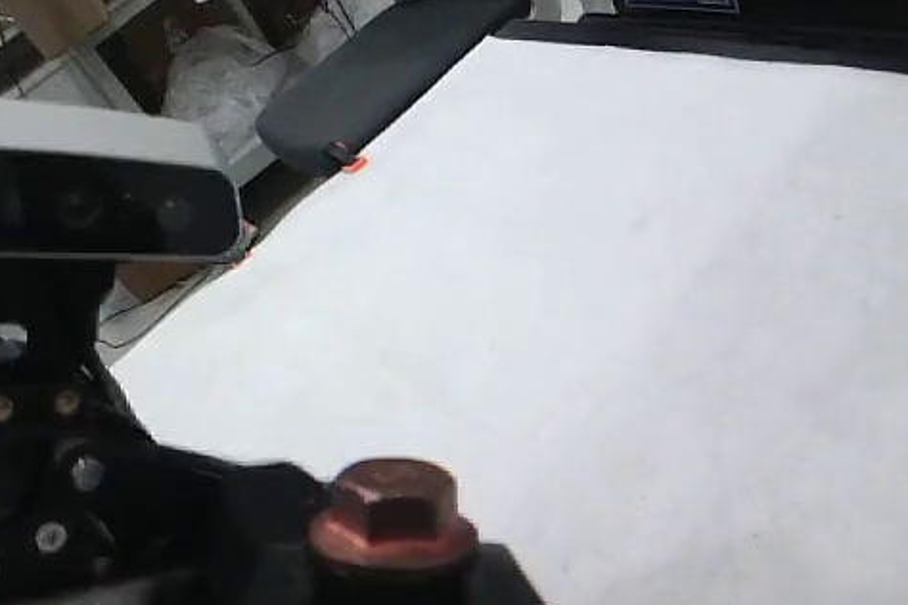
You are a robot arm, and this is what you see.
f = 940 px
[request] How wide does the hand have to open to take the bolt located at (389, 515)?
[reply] The bolt located at (389, 515): about 1.6 centimetres.
